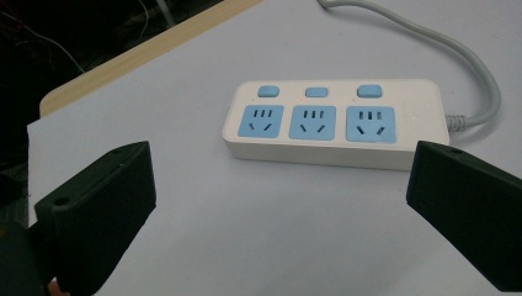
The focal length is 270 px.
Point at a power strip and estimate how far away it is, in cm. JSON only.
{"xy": [333, 122], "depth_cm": 20.5}
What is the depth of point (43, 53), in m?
1.41
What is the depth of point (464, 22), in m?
0.28
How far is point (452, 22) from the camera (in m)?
0.28
